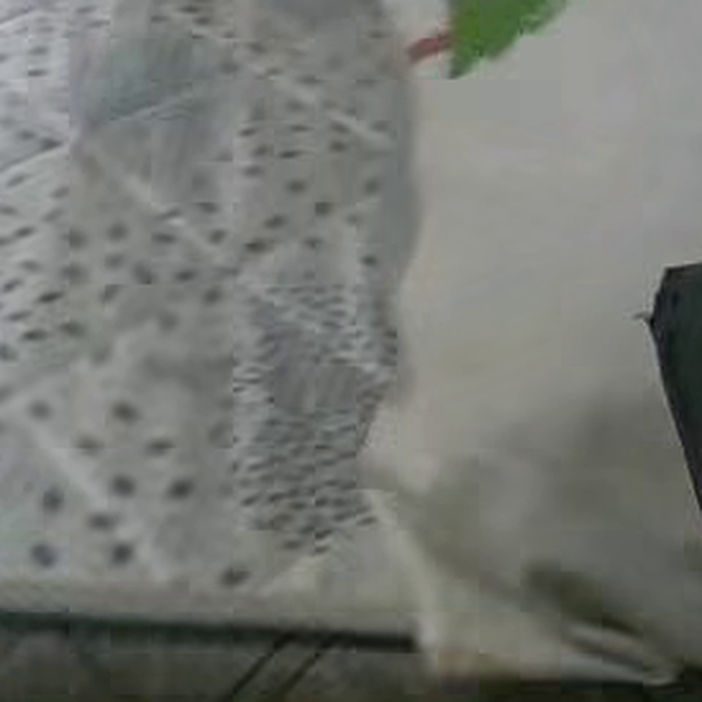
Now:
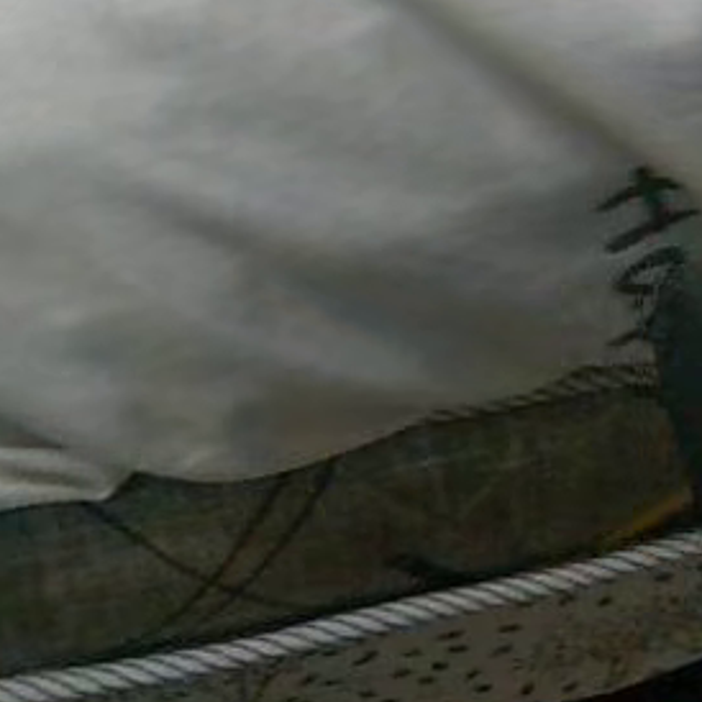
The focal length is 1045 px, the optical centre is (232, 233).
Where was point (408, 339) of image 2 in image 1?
out of view
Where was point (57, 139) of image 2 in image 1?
out of view
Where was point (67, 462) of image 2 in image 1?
[642, 648]
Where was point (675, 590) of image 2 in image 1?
out of view
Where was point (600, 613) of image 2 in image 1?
out of view
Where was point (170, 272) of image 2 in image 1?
out of view
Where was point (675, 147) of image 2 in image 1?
out of view
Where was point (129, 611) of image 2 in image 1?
out of view
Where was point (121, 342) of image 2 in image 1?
out of view
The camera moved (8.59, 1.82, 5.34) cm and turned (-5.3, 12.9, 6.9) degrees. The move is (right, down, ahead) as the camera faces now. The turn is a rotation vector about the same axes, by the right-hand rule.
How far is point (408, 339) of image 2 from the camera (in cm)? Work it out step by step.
In image 1: out of view, so can't triangulate
Depth by eye ~ 21.0 cm
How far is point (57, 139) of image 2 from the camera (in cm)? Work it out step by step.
In image 1: out of view, so can't triangulate
Depth by eye ~ 19.2 cm
